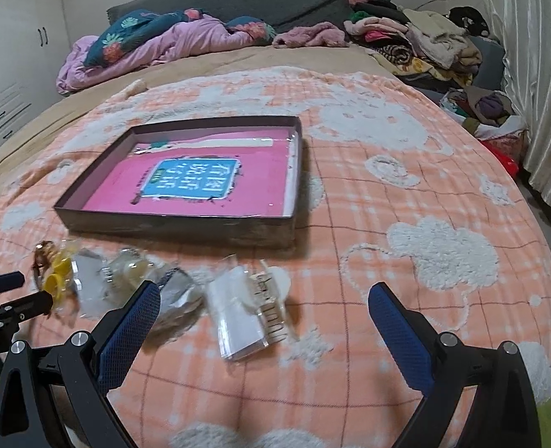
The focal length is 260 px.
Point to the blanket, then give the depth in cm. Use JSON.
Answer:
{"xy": [436, 294], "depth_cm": 20.0}

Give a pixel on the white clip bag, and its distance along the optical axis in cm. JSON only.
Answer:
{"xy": [246, 315], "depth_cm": 17.9}

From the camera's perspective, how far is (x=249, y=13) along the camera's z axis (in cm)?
147.6

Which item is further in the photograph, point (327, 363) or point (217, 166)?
point (217, 166)

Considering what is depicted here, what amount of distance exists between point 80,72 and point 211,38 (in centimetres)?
88.6

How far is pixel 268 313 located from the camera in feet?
0.570

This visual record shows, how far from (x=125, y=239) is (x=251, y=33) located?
59.53 inches

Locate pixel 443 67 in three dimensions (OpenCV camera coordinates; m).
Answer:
(1.067, -0.955, 1.119)

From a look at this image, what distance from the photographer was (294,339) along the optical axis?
0.595 feet

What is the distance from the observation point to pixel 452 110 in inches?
43.61

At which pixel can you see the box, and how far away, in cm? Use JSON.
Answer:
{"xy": [183, 227], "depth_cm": 23.0}

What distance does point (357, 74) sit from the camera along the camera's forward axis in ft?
2.202

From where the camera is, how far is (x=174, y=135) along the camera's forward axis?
1.325ft

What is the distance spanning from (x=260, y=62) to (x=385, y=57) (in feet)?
2.845

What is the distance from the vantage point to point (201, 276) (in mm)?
228

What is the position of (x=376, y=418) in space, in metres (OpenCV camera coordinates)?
(0.075, 0.141, 0.136)

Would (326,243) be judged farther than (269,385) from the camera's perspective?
Yes

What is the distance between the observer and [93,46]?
0.984m

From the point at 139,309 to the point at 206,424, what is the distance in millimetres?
124

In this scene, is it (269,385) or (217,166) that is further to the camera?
(217,166)
